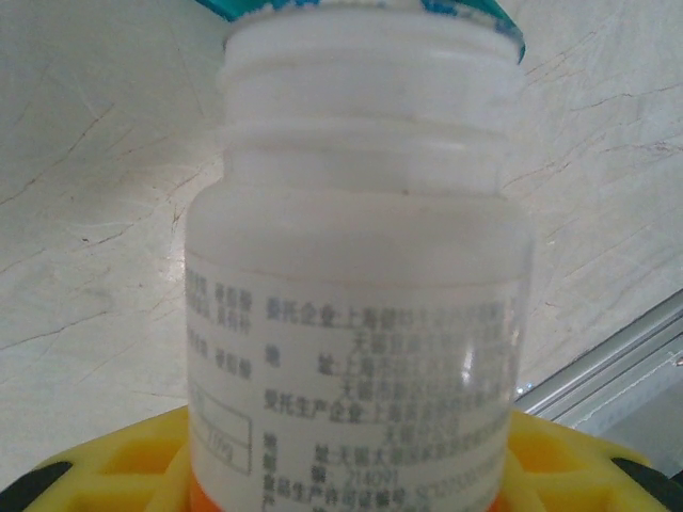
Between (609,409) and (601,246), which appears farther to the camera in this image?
(609,409)

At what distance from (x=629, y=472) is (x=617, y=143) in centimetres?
16.9

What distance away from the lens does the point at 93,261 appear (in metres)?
0.120

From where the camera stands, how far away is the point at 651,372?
35.5cm

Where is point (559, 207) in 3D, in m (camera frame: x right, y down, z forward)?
(0.103, -0.023, 0.191)

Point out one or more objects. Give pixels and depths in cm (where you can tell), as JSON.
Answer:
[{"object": "white labelled bottle", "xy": [363, 267], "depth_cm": 4.7}, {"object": "teal strip", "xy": [471, 11]}]

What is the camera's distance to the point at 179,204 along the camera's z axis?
0.122 metres

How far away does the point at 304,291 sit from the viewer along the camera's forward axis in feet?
0.159

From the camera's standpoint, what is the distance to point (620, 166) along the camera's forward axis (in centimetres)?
19.3

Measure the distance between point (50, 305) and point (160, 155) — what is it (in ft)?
0.186

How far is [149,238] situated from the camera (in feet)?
0.405

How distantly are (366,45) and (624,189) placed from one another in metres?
0.209

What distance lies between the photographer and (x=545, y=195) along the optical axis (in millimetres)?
183

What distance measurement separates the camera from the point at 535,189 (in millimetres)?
178

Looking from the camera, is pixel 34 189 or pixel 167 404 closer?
pixel 34 189

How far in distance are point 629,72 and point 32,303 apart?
225mm

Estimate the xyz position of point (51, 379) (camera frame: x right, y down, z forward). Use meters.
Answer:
(-0.093, 0.040, 0.135)

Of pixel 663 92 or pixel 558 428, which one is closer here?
pixel 558 428
